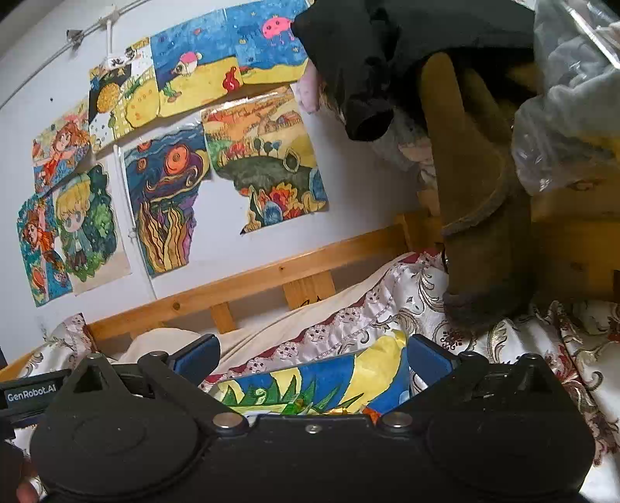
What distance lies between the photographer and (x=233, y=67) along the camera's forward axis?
646mm

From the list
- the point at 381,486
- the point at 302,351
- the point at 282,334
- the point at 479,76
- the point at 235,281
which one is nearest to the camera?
the point at 381,486

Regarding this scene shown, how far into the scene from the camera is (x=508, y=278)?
0.970 feet

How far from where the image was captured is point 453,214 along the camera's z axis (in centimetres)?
31.5

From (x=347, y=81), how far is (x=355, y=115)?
0.053 meters

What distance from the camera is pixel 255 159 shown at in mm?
700

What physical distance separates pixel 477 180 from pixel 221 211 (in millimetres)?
606

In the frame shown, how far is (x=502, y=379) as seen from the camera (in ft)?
0.234

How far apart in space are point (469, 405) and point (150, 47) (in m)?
1.067

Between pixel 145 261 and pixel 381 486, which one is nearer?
pixel 381 486

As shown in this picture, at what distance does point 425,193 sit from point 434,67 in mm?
411

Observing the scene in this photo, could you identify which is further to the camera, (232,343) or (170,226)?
(170,226)

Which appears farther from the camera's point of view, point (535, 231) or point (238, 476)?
point (535, 231)

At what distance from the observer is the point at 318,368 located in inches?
17.88

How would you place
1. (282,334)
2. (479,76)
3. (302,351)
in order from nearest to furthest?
1. (479,76)
2. (302,351)
3. (282,334)

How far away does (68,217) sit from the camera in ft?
2.145

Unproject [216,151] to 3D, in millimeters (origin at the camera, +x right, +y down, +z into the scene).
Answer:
(-254, -305, 687)

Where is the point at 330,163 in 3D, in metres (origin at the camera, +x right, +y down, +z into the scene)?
(0.042, -0.269, 0.717)

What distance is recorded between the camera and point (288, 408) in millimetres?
401

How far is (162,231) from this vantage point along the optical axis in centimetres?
69.9

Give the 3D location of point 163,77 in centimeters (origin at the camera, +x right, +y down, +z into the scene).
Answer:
(-43.9, -55.4, 62.6)

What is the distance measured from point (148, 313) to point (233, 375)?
1.039 feet

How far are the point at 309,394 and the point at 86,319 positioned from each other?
760mm
